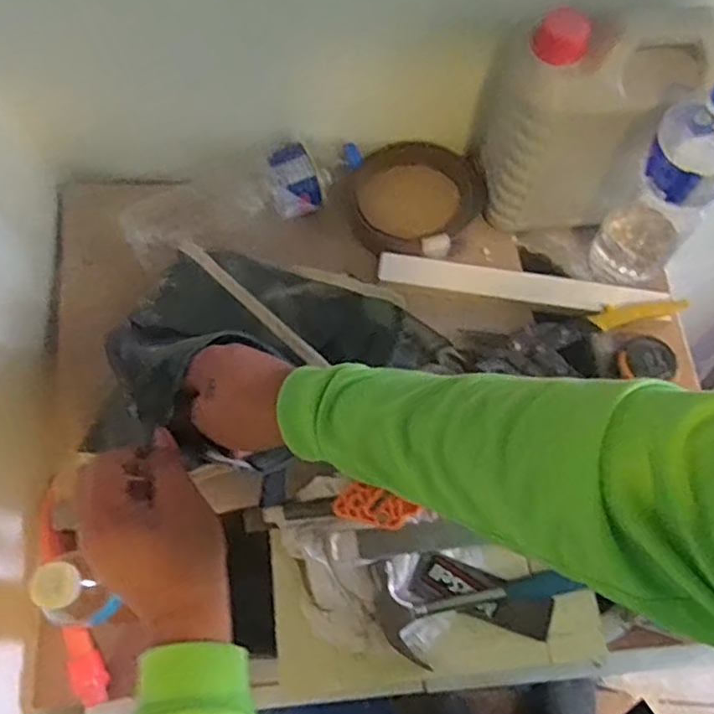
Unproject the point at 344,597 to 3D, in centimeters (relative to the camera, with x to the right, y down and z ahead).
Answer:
(-1.2, 22.4, 59.2)

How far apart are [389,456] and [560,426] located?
0.343 ft

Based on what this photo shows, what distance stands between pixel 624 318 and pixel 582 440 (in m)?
0.40

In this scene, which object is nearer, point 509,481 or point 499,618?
point 509,481

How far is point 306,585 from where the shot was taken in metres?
0.61

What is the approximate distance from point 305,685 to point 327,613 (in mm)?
68

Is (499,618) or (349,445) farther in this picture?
(499,618)

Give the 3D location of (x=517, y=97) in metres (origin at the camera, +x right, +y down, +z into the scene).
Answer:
(0.150, -0.241, 0.602)

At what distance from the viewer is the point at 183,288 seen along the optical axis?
657 mm

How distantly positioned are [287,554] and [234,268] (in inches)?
11.26

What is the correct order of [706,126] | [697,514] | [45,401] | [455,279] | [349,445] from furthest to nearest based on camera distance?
1. [455,279]
2. [45,401]
3. [706,126]
4. [349,445]
5. [697,514]

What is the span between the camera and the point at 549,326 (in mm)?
660

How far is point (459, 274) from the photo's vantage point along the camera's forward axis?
69.8cm

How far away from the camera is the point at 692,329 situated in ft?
4.64

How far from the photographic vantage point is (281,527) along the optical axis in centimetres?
61.8

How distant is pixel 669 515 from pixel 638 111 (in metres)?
0.44

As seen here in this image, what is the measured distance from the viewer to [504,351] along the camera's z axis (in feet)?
2.19

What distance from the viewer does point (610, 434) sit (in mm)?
310

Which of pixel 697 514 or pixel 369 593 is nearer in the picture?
pixel 697 514

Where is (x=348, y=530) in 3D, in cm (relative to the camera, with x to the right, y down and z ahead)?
(-0.8, 16.5, 60.8)

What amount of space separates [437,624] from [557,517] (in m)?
0.31

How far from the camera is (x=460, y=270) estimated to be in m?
0.70

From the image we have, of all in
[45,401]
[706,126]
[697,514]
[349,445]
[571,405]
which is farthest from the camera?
[45,401]
